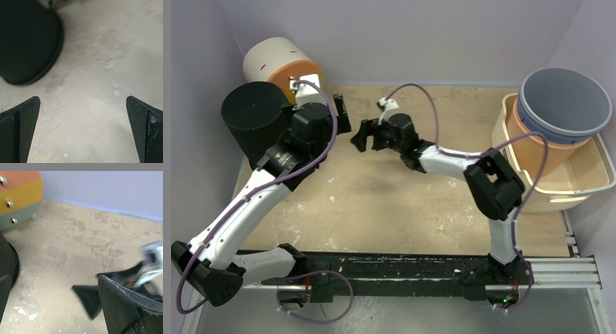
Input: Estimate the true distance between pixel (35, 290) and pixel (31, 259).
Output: About 0.105 meters
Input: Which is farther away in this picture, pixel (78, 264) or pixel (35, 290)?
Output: Pixel (78, 264)
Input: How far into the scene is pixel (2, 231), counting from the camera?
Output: About 0.495 meters
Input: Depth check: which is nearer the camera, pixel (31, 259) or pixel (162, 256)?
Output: Pixel (162, 256)
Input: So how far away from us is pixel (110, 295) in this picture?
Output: About 0.114 meters
